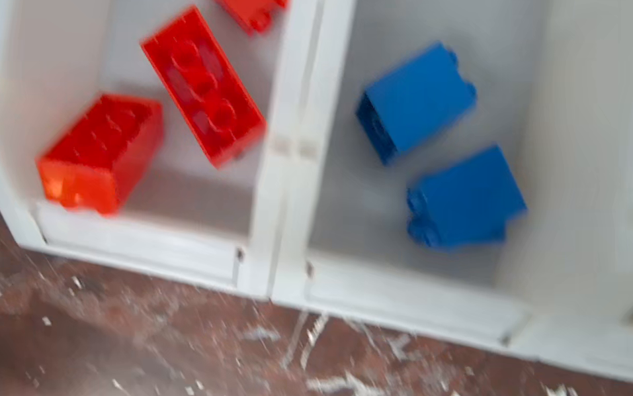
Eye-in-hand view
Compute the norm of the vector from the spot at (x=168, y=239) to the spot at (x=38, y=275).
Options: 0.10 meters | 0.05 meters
0.10 meters

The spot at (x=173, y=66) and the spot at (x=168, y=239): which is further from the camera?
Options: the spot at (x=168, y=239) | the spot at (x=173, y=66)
the spot at (x=173, y=66)

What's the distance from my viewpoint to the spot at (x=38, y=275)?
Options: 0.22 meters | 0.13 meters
0.22 meters

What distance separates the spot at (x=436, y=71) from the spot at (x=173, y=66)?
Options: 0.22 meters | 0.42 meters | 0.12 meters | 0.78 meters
0.12 meters

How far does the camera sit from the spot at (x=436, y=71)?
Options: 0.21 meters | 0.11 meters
0.21 meters

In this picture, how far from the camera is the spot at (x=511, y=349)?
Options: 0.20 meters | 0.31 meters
0.20 meters

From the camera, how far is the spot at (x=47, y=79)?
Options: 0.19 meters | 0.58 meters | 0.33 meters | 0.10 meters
0.19 meters

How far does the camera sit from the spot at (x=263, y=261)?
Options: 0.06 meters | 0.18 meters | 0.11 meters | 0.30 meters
0.18 meters

